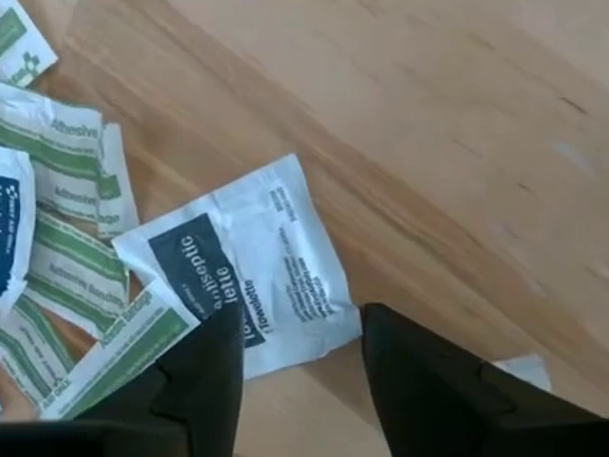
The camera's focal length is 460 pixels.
Exercise: find the lateral displacement from the fingertips to the white antiseptic packet located at [244, 275].
My estimate is 1.6cm to the left.
Gripper frame: the white antiseptic packet located at [244, 275]'s up/down offset from the tool axis?
About 0.5cm up.
Quick one: depth of the white antiseptic packet located at [244, 275]?
About 11.9cm from the camera.
